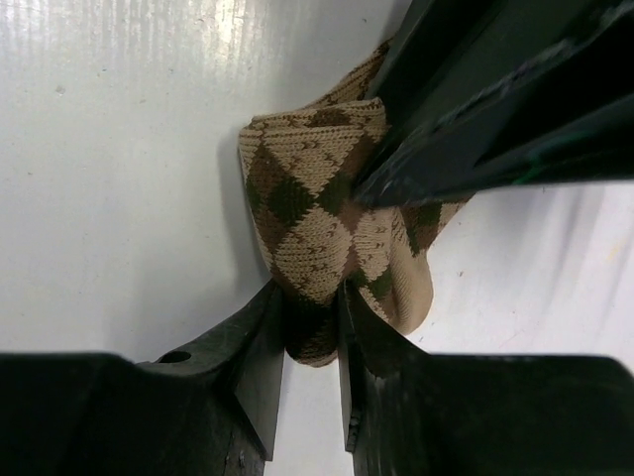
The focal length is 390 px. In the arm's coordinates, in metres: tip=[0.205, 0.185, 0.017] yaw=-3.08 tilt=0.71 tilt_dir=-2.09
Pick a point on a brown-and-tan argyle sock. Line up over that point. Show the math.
Brown-and-tan argyle sock: at (320, 240)
Spot straight below the gripper: (311, 284)
Gap right in the image ≈ -0.006 m (as if seen from straight overhead; perspective puts the point's pixel right of the landing spot)
Gap up in the image ≈ 0.025 m
Image right, in the arm's axes = (cos(yaw), sin(yaw)) = (cos(-3.08), sin(-3.08)) = (-0.998, -0.062)
Image up, in the arm's axes = (-sin(yaw), cos(yaw)) = (0.062, -0.998)
Move = gap right × image right + gap up × image up = -0.006 × (-0.998, -0.062) + 0.025 × (0.062, -0.998) = (0.008, -0.025) m
Target = tip + move = (0.205, 0.185) + (0.008, -0.025) = (0.213, 0.160) m
Length of the move = √(0.008² + (-0.025)²) = 0.026 m
Lined up to begin with (within 0.02 m)? 0.026 ≥ 0.02, so no
